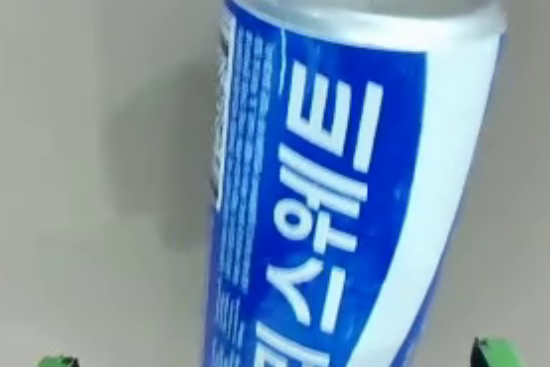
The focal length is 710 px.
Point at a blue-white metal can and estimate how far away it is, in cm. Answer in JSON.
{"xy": [358, 44], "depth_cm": 10.7}
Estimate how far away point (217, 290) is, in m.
0.152
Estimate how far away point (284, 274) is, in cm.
13.3
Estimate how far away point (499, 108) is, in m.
0.161
